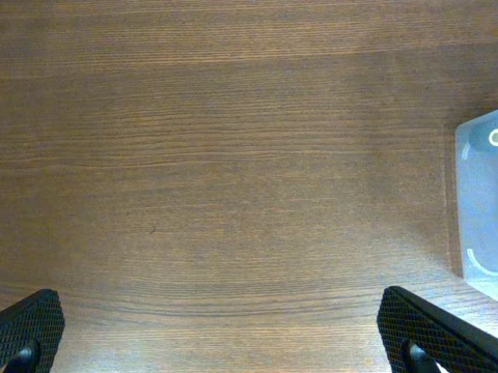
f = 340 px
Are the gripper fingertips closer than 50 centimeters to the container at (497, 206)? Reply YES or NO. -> YES.
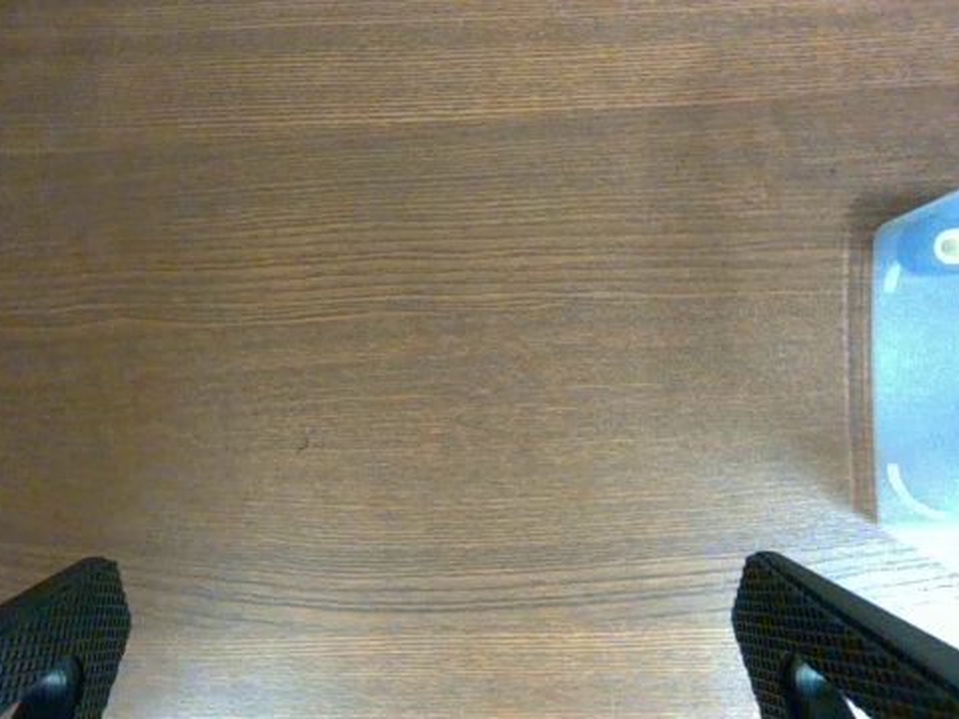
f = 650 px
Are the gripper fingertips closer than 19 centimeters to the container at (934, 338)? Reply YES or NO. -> NO.
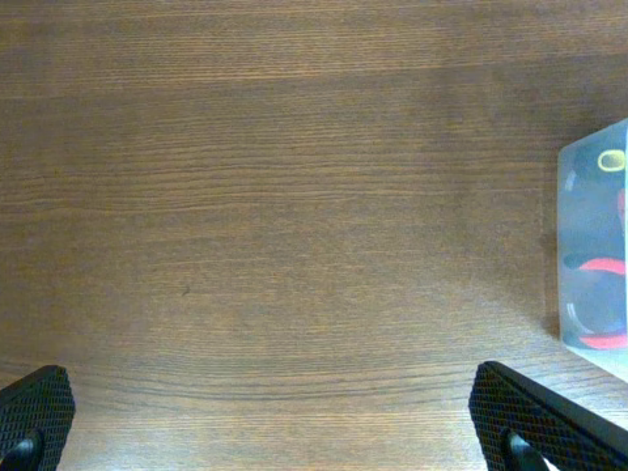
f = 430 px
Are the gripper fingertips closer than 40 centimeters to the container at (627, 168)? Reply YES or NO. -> YES.
